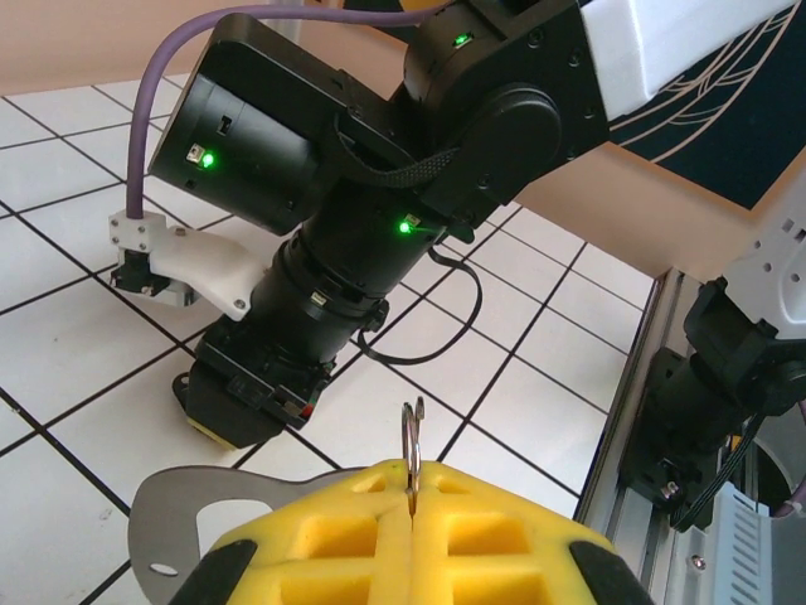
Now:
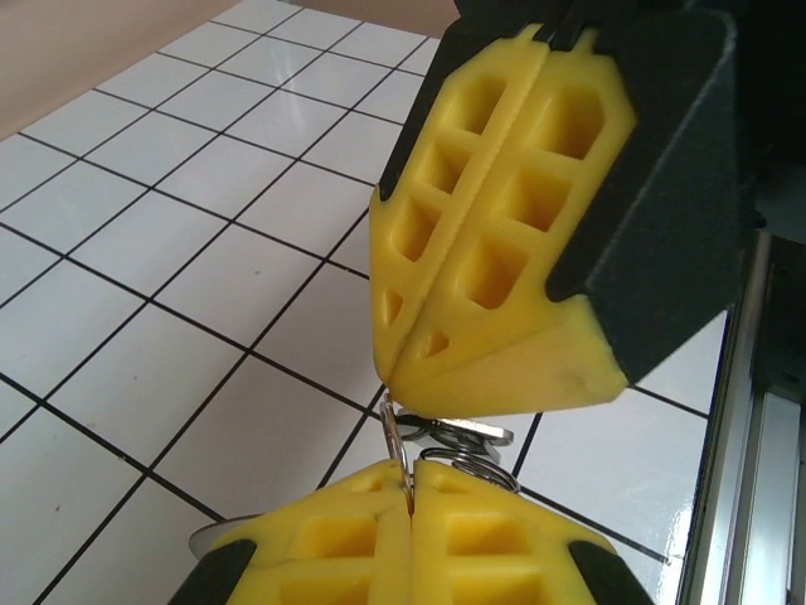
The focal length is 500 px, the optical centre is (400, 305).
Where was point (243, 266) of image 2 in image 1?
hidden
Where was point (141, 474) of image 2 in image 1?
[33, 430]
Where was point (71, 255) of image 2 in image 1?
[21, 214]
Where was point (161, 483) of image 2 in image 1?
[53, 444]
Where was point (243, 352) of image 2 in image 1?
[175, 344]
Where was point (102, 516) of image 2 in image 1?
out of view
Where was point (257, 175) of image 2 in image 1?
hidden
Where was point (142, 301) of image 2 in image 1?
[85, 274]
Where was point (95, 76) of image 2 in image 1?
[97, 76]
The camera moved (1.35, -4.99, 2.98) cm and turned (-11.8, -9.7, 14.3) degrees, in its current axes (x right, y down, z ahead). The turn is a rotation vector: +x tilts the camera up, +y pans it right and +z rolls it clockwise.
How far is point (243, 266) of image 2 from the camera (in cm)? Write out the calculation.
In image 1: hidden, so can't triangulate
Estimated depth ≈ 40.9 cm
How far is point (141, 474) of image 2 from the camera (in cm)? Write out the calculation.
In image 1: (33, 430)
Lens distortion: small
Without the rotation = (33, 430) rotated by (11.8, 9.7, -14.3) degrees = (185, 384)
Disparity in y = 384 - 474 = -90 px
Pixels from centre = 384 - 305 = 79 px
Depth = (focal length · move down - pixels from centre · move ahead) / disparity = (500 · (-4.99) - 79 · 2.98) / (-90) = (-2495 - 235.42) / (-90) = -2730.42 / (-90) = 30.3 cm
